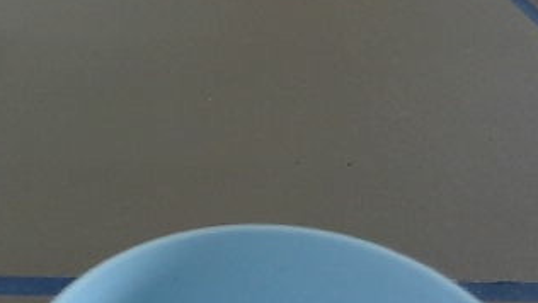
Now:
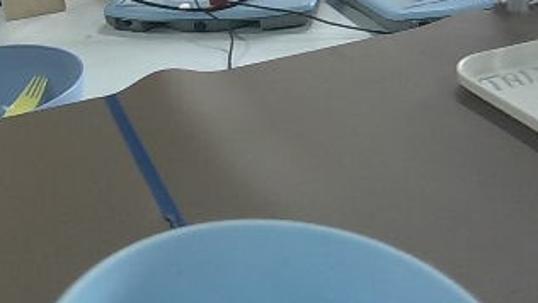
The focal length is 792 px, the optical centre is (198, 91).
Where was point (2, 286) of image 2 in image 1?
[404, 74]
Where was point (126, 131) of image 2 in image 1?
out of view
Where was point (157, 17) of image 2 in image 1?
out of view
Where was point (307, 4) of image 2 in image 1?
out of view
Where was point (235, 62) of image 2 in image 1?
out of view
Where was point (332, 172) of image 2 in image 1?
out of view
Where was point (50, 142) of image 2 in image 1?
out of view
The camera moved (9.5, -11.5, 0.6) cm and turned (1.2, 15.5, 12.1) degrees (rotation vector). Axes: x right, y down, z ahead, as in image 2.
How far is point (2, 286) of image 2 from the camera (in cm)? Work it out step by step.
In image 1: (404, 74)
Lens distortion: small
With the camera's turn undone = (404, 74) rotated by (-1.2, -15.5, -12.1) degrees = (181, 72)
Parallax in y = 72 - 286 = -214 px
Pixels from centre = 72 - 91 = -19 px
Depth = (focal length * move down - pixels from centre * move ahead) / parallax = (792 * (-11.5) - (-19) * 0.6) / (-214) = (-9108 - (-11.4)) / (-214) = -9096.6 / (-214) = 42.5 cm
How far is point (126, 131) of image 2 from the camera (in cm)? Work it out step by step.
In image 1: out of view, so can't triangulate
Estimated depth ~ 57.6 cm
